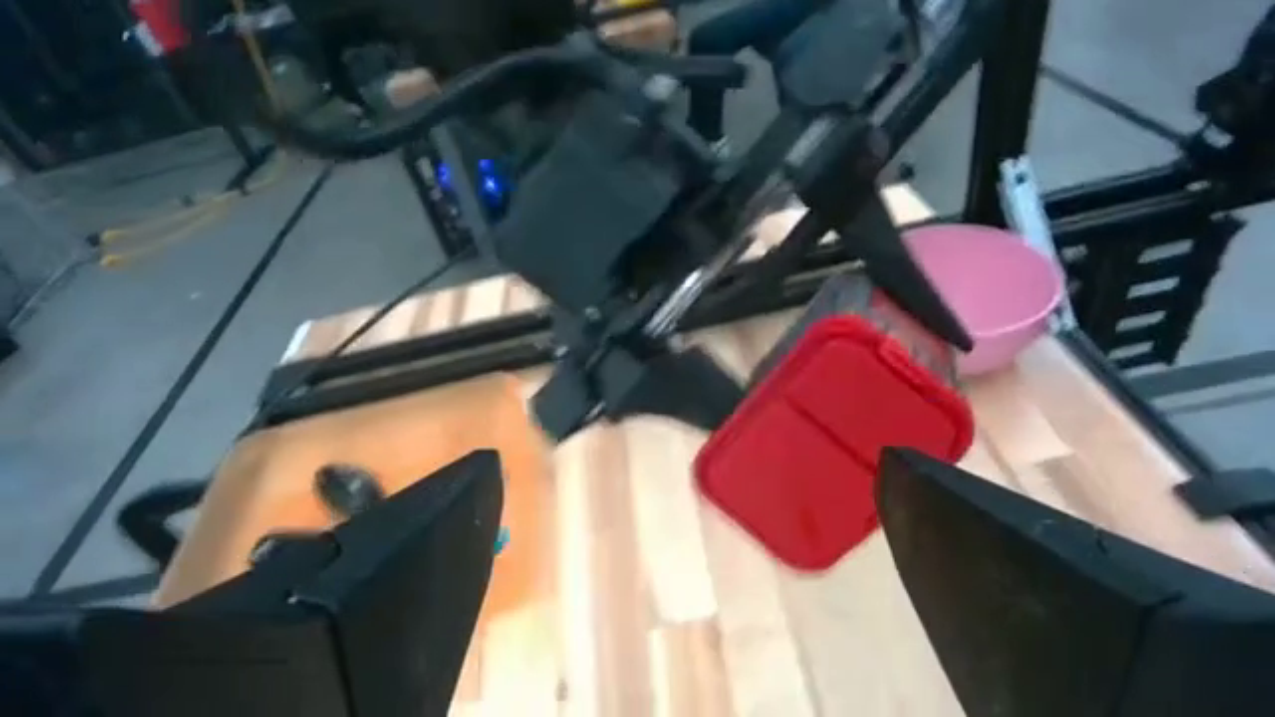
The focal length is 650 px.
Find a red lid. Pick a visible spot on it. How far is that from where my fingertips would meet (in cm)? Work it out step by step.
Where the fingertips would meet: at (701, 477), depth: about 11.0 cm
Red lid: at (837, 439), depth: about 16.5 cm
Ahead = object depth - fingertip depth = 16.5 - 11.0 = 5.5 cm
Right of the fingertips: about 4.0 cm
Down from the fingertips: about 0.0 cm
Straight-line distance = sqrt(ahead^2 + right^2 + down^2) = sqrt(5.5^2 + 4.0^2 + 0.0^2) = 6.8 cm
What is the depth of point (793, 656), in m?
0.385
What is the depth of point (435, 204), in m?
2.490
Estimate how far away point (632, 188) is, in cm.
17.3
